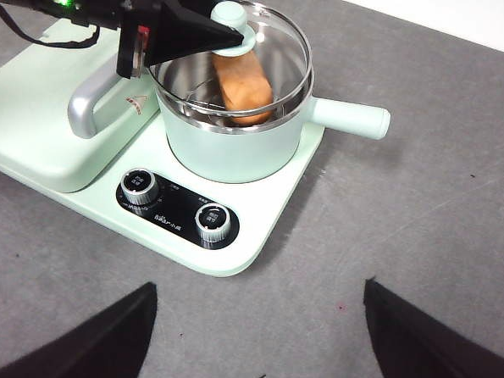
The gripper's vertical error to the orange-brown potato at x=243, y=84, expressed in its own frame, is 0.04 m up.
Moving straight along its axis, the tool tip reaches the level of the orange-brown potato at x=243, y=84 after 0.28 m.
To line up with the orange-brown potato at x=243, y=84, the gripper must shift left.
